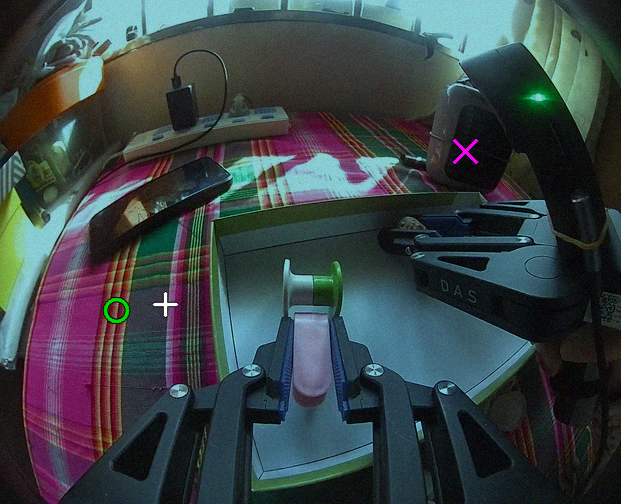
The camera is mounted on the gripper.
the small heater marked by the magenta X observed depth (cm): 20.5
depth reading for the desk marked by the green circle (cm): 13.1
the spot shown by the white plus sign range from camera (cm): 13.8
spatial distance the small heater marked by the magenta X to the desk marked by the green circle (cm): 36.3
